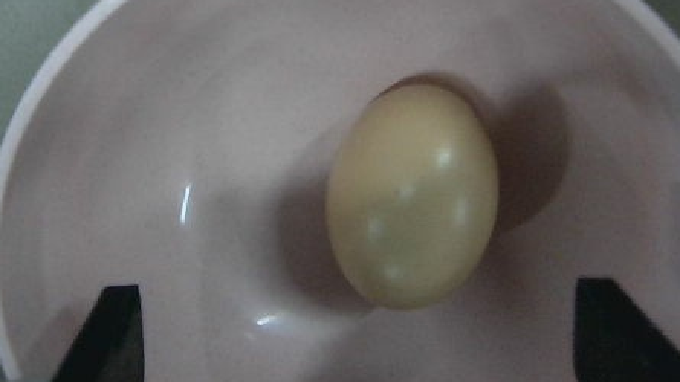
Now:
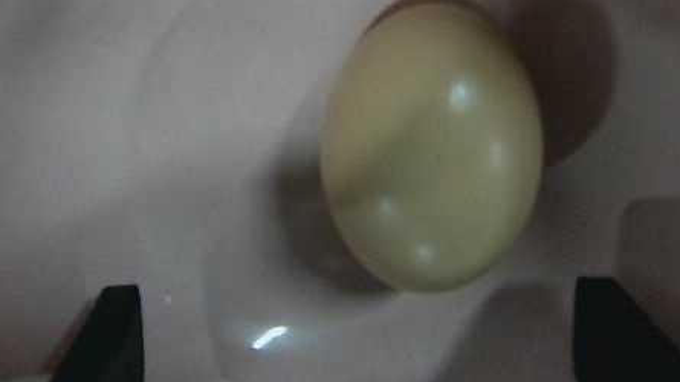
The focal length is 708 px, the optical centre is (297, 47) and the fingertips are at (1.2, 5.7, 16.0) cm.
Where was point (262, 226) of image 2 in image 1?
[268, 235]
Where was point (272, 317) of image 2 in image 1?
[263, 308]
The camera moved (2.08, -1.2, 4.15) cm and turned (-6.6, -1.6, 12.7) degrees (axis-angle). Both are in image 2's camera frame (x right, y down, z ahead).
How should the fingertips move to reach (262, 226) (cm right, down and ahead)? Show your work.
Match in image 1: (268, 235)
Lens distortion: small
With the camera's turn undone = (268, 235) rotated by (6.6, 1.6, -12.7) degrees = (320, 150)
Parallax in y = 150 − 226 = -76 px
Pixels from centre = 150 − 47 = 103 px
Depth = (focal length × move down − pixels from centre × move ahead) ÷ parallax = (708 × (-1.2) − 103 × 4.15) ÷ (-76) = (-849.6 − 427.45) ÷ (-76) = -1277.05 ÷ (-76) = 16.8 cm
Right of the camera = (x − centre x) × depth ÷ focal length = (262 − 297) × 16.8 ÷ 708 = -0.8 cm
Down from the camera = (y − centre y) × depth ÷ focal length = (226 − 47) × 16.8 ÷ 708 = 4.2 cm
Offset = (right, down, depth) − fingertips = (-0.8, 4.2, 16.8) − (1.2, 5.7, 16.0) = (-2.0, -1.5, 0.8) cm
Between the fingers? maybe
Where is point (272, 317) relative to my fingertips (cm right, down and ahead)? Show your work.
Match in image 1: (263, 308)
Lens distortion: small
With the camera's turn undone = (263, 308) rotated by (6.6, 1.6, -12.7) degrees = (331, 218)
Parallax in y = 218 − 317 = -99 px
Pixels from centre = 218 − 47 = 171 px
Depth = (focal length × move down − pixels from centre × move ahead) ÷ parallax = (708 × (-1.2) − 171 × 4.15) ÷ (-99) = (-849.6 − 709.65) ÷ (-99) = -1559.25 ÷ (-99) = 15.8 cm
Right of the camera = (x − centre x) × depth ÷ focal length = (272 − 297) × 15.8 ÷ 708 = -0.6 cm
Down from the camera = (y − centre y) × depth ÷ focal length = (317 − 47) × 15.8 ÷ 708 = 6.0 cm
Offset = (right, down, depth) − fingertips = (-0.6, 6.0, 15.8) − (1.2, 5.7, 16.0) = (-1.8, 0.3, -0.2) cm
Between the fingers? yes
